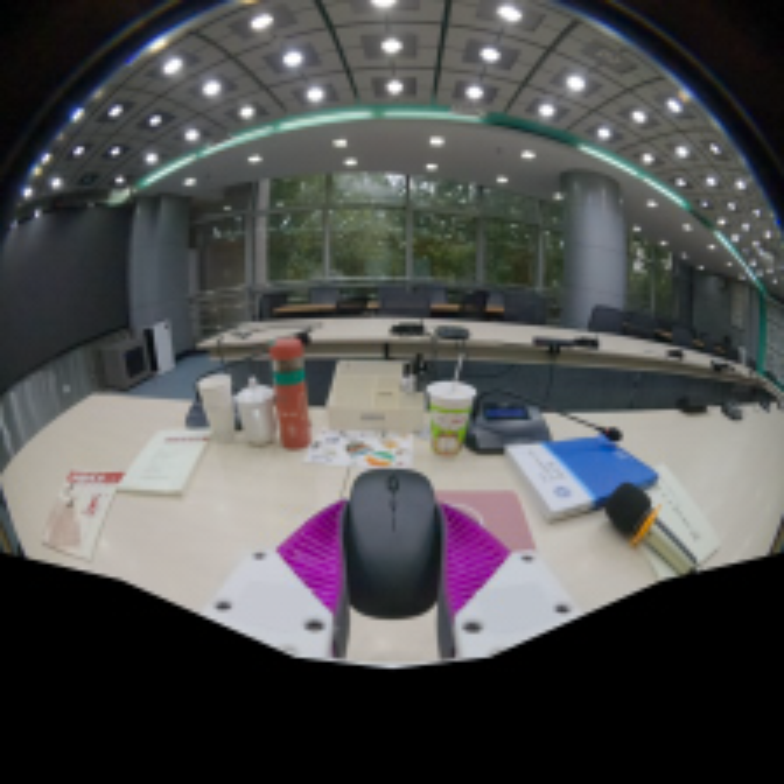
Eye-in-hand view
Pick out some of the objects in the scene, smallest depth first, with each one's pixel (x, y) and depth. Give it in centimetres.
blue and white book: [565, 477]; 46.6 cm
white notebook: [169, 460]; 51.1 cm
white paper cup: [449, 400]; 53.5 cm
red bottle: [288, 355]; 55.3 cm
white lidded mug: [257, 414]; 57.7 cm
white paper cup: [215, 393]; 57.8 cm
colorful sticker sheet: [362, 449]; 62.0 cm
beige box: [362, 393]; 72.9 cm

